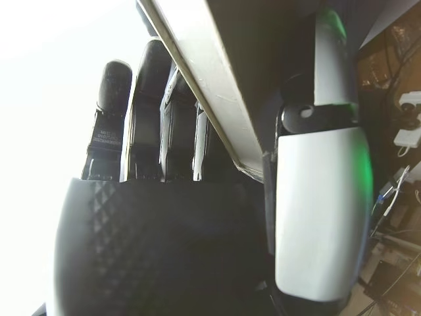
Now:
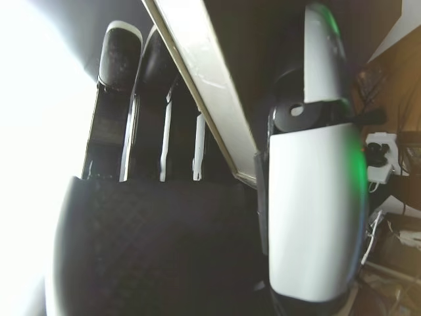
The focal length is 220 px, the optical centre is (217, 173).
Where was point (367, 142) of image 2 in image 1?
[400, 103]
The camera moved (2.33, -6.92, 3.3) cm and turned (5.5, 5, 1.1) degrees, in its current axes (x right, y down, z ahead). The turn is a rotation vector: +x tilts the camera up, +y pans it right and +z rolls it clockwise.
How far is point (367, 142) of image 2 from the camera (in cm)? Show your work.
Match in image 1: (400, 103)
Lens distortion: too large to triangulate
Depth ~ 77.8 cm
